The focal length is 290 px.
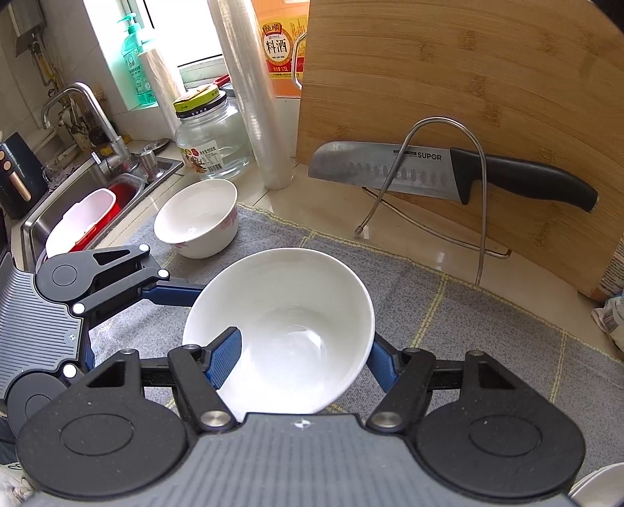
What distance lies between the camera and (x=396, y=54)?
200 mm

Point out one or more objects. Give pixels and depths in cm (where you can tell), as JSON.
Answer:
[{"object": "SUPOR knife", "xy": [429, 172], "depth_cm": 22.8}, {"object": "glass jar", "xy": [211, 137]}, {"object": "sink", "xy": [57, 202], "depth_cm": 71.5}, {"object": "wire stand", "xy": [460, 187]}, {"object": "bamboo cutting board", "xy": [488, 78], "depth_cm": 16.0}]

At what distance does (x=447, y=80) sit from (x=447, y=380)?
0.760 ft

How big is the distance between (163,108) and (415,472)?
1.823 ft

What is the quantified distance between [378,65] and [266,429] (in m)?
0.288

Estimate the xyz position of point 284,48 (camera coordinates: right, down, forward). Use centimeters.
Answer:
(-2.3, -29.1, 30.5)

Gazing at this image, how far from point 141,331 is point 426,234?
33.9 cm

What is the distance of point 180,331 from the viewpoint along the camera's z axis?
0.280 m

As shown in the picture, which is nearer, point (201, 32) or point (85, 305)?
point (85, 305)

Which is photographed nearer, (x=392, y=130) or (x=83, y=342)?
(x=83, y=342)

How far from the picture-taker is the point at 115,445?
3.9cm

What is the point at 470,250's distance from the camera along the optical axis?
0.275 meters

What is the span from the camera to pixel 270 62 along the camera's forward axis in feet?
1.100

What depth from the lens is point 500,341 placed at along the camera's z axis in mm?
211

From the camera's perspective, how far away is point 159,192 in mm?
479

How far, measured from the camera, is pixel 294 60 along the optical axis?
280mm

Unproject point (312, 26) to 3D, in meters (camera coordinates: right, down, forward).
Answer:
(0.012, -0.263, 0.236)

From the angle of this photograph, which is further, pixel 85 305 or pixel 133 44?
pixel 133 44
